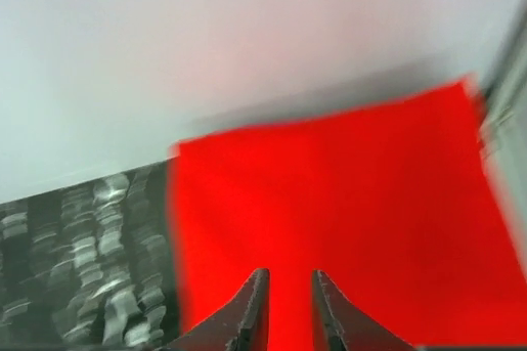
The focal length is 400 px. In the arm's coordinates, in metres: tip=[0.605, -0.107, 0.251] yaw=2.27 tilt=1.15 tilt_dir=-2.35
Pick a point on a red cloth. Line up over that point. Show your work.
Red cloth: at (372, 196)
Going straight down, the gripper lands at: (337, 308)
Offset right in the image ≈ 0.030 m
Offset up in the image ≈ 0.083 m
Image right, in the arm's axes = (cos(yaw), sin(yaw)) = (cos(2.27), sin(2.27)) = (-0.644, 0.765)
Image up, in the arm's axes = (-sin(yaw), cos(yaw)) = (-0.765, -0.644)
Move = offset right × image right + offset up × image up = 0.030 × (-0.644, 0.765) + 0.083 × (-0.765, -0.644) = (-0.083, -0.031) m
Target = tip + move = (0.605, -0.107) + (-0.083, -0.031) = (0.522, -0.138) m
Length of the move = √((-0.083)² + (-0.031)²) = 0.089 m
Already lined up (within 0.02 m)? 0.089 ≥ 0.02, so no
